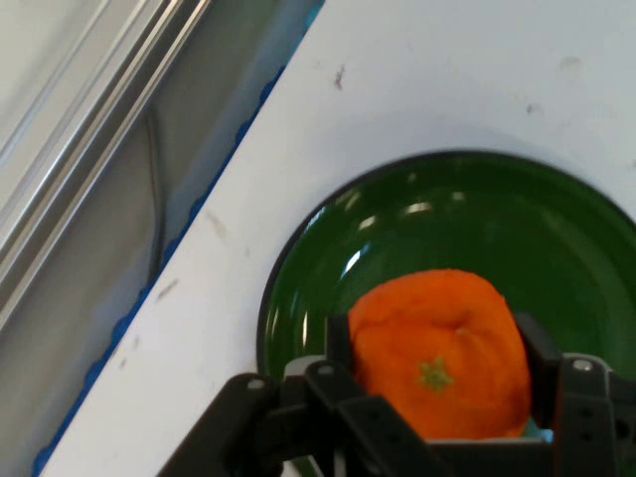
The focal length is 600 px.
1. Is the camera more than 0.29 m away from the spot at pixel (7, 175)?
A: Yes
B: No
A: Yes
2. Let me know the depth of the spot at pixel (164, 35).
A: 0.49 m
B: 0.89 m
A: 0.49 m
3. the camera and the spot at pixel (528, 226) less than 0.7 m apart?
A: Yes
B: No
A: Yes
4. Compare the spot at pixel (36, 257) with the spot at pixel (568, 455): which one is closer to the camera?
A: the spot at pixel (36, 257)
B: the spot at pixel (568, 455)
B: the spot at pixel (568, 455)
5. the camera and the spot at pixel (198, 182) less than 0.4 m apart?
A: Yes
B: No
B: No
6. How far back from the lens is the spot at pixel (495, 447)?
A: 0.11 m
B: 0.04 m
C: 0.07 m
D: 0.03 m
A: 0.11 m
